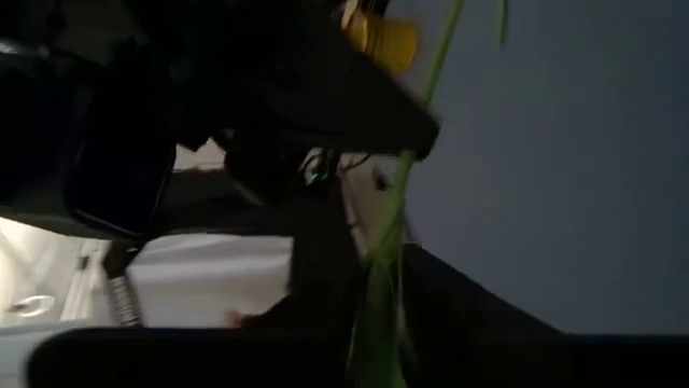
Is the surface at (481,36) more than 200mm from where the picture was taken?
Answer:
Yes.
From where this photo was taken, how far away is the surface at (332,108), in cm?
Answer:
12.1cm.
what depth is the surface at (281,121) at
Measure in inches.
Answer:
4.7in.
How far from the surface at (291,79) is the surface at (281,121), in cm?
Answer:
1.5cm.
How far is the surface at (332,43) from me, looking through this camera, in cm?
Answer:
12.0cm.
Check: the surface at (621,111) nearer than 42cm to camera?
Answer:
Yes.
